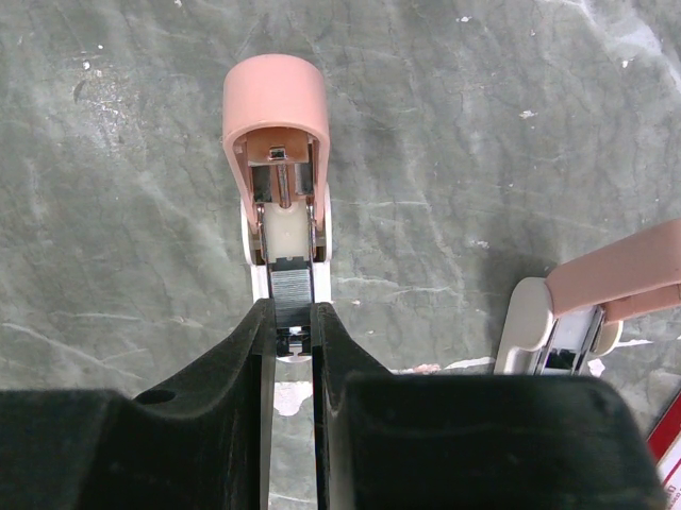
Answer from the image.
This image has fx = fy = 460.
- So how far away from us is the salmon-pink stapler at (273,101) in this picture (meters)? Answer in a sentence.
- In this image, the depth of the salmon-pink stapler at (273,101) is roughly 0.087 meters.
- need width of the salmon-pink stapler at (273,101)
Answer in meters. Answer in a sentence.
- The salmon-pink stapler at (273,101) is roughly 0.025 meters across.
